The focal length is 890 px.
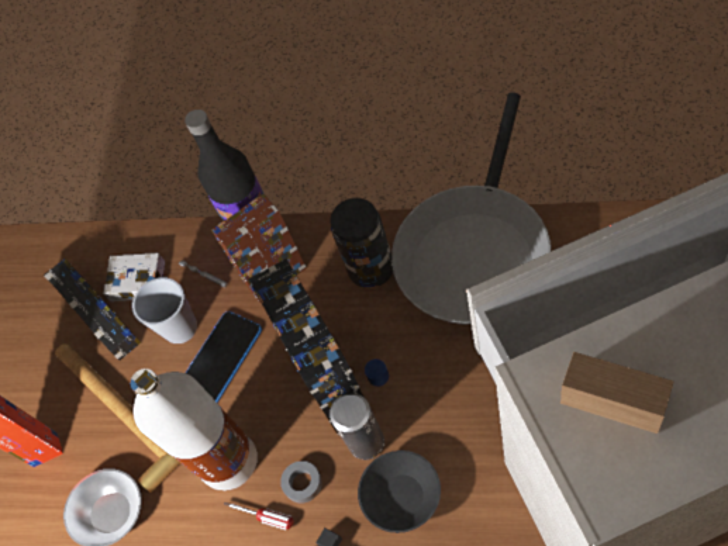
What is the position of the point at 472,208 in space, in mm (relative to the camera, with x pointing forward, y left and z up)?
(1412, -173, 102)

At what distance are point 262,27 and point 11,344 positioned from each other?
1658mm

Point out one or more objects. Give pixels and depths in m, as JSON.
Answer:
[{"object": "box", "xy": [256, 239], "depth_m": 1.295}, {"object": "screwdriver", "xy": [268, 517], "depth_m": 1.221}]

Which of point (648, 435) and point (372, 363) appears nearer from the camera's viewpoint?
point (648, 435)

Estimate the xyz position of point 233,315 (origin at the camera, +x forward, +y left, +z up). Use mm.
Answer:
(1398, 204, -67)

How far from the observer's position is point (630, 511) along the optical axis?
0.821 m

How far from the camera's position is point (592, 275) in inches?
40.42

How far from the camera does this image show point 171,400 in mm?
1048

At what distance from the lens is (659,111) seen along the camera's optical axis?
2.431 m

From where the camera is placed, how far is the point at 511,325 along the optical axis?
1055 mm

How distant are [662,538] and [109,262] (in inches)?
37.55

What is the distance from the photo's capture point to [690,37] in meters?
2.536

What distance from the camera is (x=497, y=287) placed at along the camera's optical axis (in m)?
0.978

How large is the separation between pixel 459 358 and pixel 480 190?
0.273 m

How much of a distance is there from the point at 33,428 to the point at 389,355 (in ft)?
1.702

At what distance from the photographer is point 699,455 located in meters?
0.835
